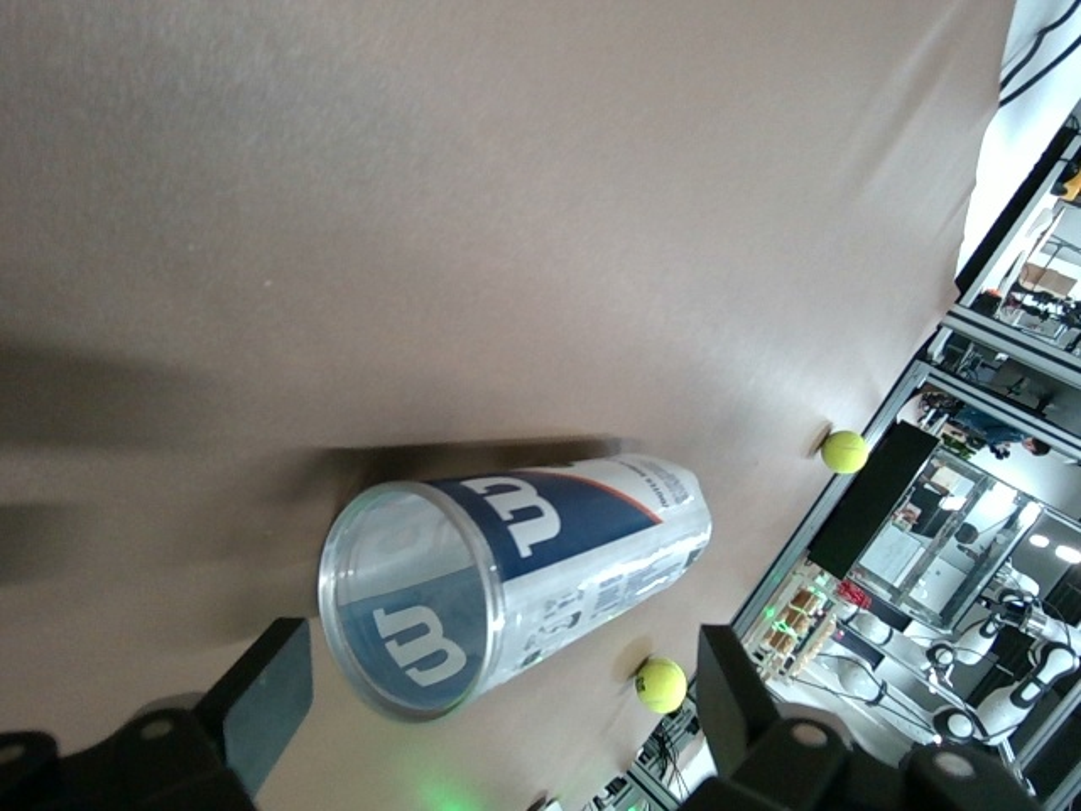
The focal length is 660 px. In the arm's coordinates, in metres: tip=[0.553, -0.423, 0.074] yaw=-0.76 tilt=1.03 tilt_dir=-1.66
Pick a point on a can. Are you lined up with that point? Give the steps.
Can: pixel (456, 582)
Spot straight below the gripper: (320, 482)
Offset right in the picture ≈ 0.013 m
Offset up in the picture ≈ -0.024 m
Picture right, in the arm's axes = (cos(yaw), sin(yaw)) = (cos(-0.76), sin(-0.76)) = (0.725, -0.689)
Picture up, in the arm's axes = (-sin(yaw), cos(yaw)) = (0.689, 0.725)
Move = offset right * picture right + offset up * picture up = 0.013 * (0.725, -0.689) + (-0.024) * (0.689, 0.725) = (-0.007, -0.026) m
Goal = tip + move = (0.553, -0.423) + (-0.007, -0.026) = (0.546, -0.449) m
Length of the move = sqrt((-0.007)^2 + (-0.026)^2) = 0.027 m
Lined up (within 0.02 m)? 0.027 >= 0.02, so no
